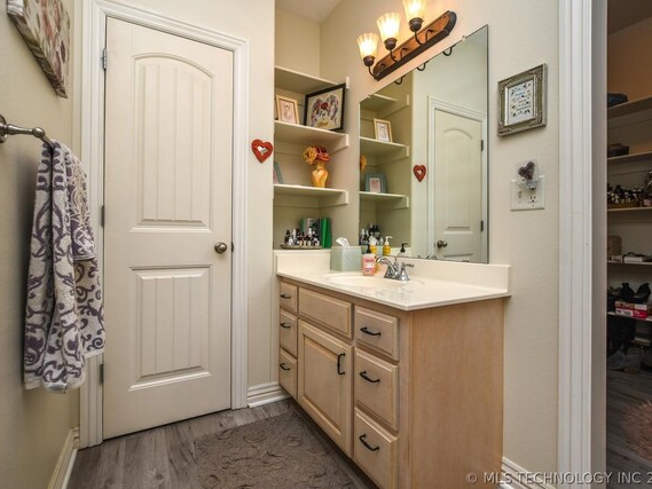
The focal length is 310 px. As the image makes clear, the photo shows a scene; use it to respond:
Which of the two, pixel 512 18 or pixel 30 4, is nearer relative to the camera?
pixel 30 4

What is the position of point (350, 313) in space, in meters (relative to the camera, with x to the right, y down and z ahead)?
(0.10, 0.29, 1.32)

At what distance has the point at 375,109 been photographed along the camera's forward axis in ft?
6.83

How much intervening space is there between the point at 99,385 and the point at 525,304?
78.8 inches

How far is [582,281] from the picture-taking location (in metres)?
1.09

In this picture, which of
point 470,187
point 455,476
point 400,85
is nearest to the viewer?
point 455,476

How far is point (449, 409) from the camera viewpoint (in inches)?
45.2

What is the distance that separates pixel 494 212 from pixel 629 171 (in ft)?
7.89

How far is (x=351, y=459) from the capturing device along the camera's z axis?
4.52ft

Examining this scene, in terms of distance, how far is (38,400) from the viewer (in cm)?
102

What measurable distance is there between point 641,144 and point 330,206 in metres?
2.71

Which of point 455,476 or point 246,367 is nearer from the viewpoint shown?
point 455,476

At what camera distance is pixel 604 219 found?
1113 millimetres

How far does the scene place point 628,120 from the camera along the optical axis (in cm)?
279

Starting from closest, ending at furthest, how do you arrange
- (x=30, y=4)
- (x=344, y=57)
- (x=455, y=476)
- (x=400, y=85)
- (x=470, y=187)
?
1. (x=30, y=4)
2. (x=455, y=476)
3. (x=470, y=187)
4. (x=400, y=85)
5. (x=344, y=57)

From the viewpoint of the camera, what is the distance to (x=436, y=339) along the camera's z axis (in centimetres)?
112

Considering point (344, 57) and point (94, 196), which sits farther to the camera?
point (344, 57)

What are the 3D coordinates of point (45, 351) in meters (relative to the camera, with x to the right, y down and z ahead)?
(-0.81, 0.31, 0.88)

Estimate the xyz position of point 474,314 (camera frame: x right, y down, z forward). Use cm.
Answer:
(57, 27, 122)

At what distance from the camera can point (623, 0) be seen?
249 centimetres

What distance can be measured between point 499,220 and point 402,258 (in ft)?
1.93

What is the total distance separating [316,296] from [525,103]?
1.20 m

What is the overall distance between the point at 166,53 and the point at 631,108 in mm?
3536
